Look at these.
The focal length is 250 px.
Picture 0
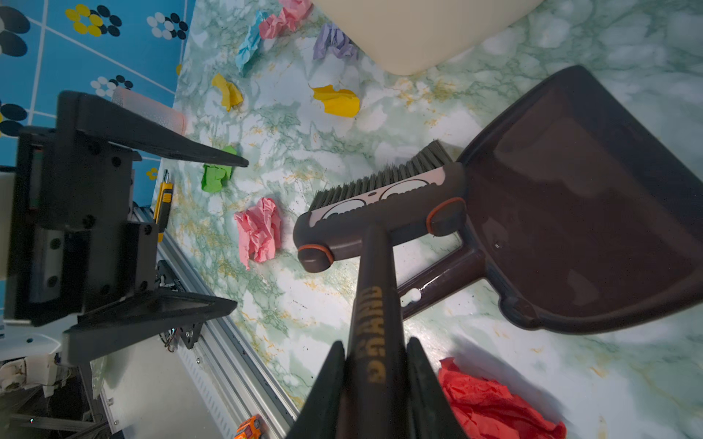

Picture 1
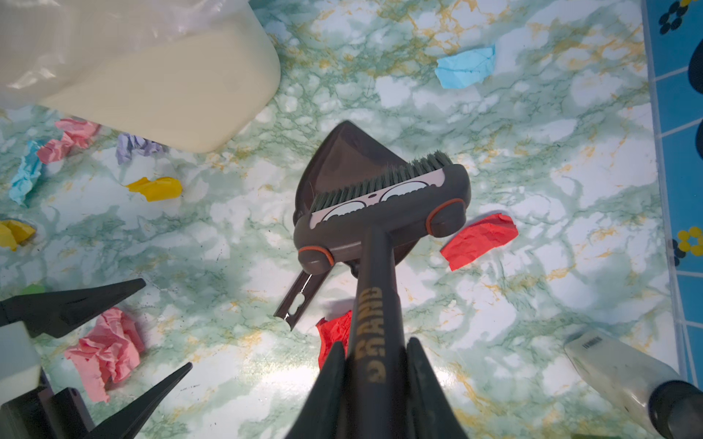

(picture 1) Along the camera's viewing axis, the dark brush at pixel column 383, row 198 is 6.9 inches out.
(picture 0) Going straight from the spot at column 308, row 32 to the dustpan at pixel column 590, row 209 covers 14.8 inches.
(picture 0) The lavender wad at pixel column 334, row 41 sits 11.8 inches from the camera.
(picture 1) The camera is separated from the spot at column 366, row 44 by 13.2 inches.
